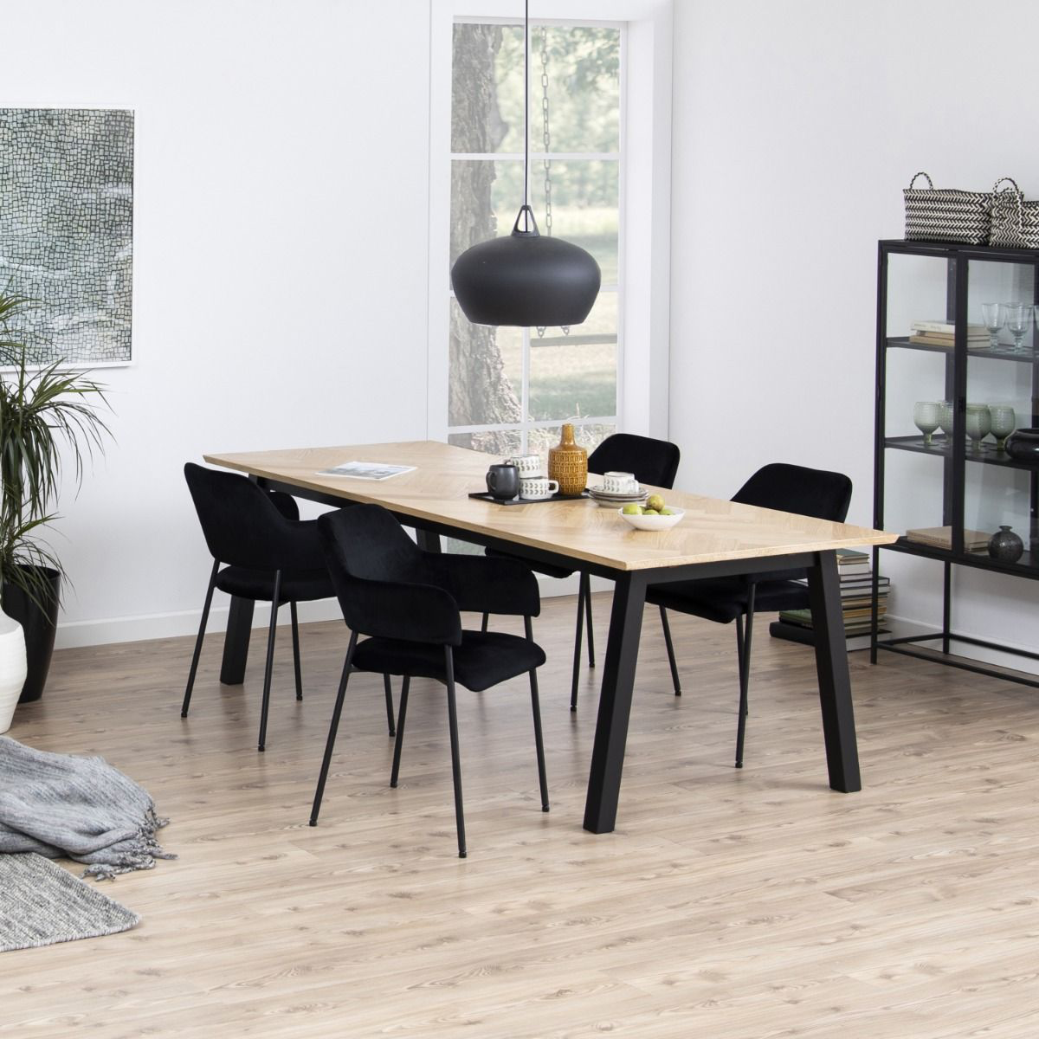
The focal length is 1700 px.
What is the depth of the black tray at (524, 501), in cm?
534.8
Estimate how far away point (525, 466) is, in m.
5.395
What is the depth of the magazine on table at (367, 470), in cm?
582.8
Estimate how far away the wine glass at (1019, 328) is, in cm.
589.5
